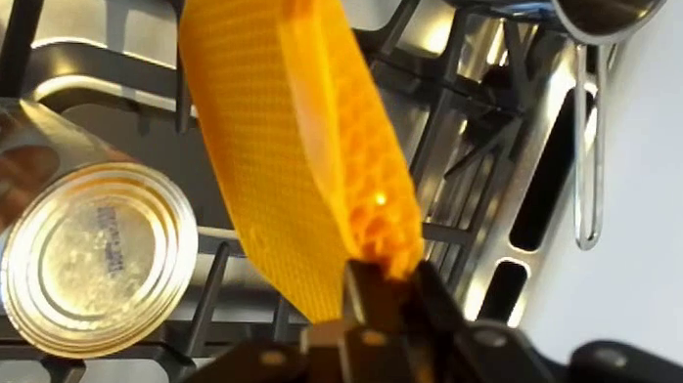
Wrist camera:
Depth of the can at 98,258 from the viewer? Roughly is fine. Roughly 10 in.
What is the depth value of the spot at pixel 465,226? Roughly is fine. Estimated at 25 in.
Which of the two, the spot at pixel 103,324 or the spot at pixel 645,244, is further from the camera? The spot at pixel 645,244 is the farther one.
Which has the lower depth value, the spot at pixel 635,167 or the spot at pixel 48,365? The spot at pixel 48,365 is the nearer one.
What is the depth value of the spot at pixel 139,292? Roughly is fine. The camera is 10 in from the spot at pixel 139,292.
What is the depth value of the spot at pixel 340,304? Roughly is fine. Its depth is about 7 in.
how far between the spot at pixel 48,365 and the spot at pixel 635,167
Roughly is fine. approx 20 in
